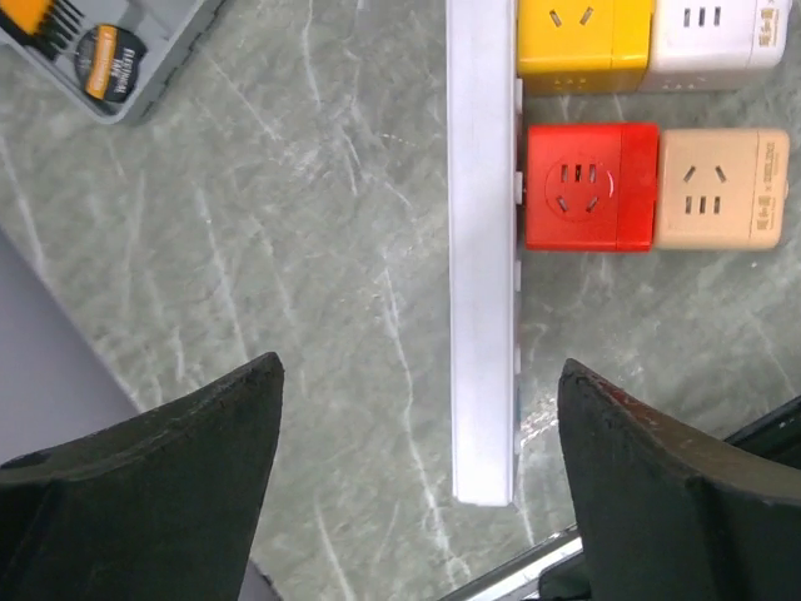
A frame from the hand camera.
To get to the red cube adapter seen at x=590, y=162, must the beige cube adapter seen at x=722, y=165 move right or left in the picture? left
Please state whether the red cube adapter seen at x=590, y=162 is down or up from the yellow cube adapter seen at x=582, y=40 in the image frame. down
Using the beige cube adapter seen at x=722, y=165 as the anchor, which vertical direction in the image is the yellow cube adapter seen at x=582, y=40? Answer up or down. up
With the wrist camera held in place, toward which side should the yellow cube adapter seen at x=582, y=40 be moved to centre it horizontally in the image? left
